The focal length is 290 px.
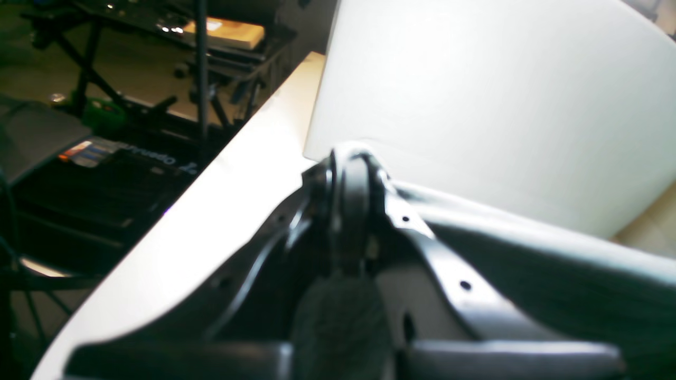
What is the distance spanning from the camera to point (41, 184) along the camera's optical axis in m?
0.708

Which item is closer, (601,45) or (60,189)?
(601,45)

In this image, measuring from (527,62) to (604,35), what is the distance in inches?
4.35

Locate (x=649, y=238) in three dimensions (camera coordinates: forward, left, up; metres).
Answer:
(0.668, -0.726, -0.109)

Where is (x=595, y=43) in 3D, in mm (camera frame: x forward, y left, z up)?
(457, -407, 242)

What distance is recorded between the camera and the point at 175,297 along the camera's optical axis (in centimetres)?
37.9

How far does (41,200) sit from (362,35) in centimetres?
83.5

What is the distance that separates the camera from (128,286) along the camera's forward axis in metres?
0.372

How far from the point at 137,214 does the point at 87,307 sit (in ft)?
1.458

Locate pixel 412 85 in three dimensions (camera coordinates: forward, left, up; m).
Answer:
(0.542, -0.129, 0.204)

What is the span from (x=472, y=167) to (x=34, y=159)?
728mm

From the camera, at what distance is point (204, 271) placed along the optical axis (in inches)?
16.37

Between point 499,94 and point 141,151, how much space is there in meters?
1.247

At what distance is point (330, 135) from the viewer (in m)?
0.638

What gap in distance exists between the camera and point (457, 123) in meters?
0.568

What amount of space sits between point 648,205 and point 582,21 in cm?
41.9

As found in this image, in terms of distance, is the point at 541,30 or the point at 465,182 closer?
the point at 541,30

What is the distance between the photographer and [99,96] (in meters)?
1.173

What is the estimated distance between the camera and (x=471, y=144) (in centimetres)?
58.8

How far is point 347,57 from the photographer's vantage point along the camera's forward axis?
1.768 feet

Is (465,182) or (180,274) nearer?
(180,274)
